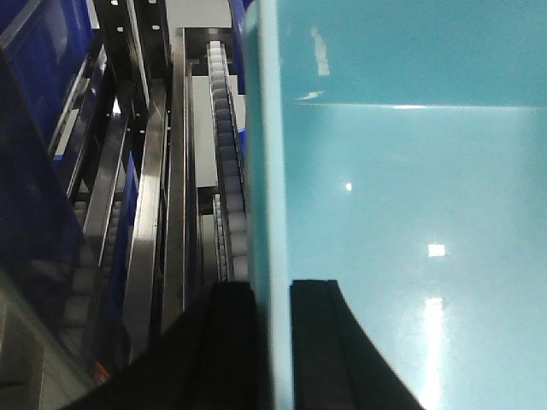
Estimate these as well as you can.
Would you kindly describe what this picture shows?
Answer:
A smooth, pale blue container with shiny reflections fills the right side, with metal rails, grey rollers and darker blue surfaces on the left and dark gripper fingers at the bottom.
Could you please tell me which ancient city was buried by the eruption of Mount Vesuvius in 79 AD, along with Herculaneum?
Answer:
The city of Pompeii was buried by that eruption.
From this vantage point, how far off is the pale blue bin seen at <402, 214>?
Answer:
0.207 metres.
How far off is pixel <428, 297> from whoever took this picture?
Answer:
0.197 metres.
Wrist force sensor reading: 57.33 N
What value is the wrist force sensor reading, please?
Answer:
57.33 N
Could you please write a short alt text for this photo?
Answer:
Close-up of a pale blue plastic container beside metal rails and rows of rollers.
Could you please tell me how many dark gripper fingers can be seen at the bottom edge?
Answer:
Two dark gripper fingers can be seen at the bottom edge.
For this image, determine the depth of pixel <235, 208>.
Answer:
0.567 metres.
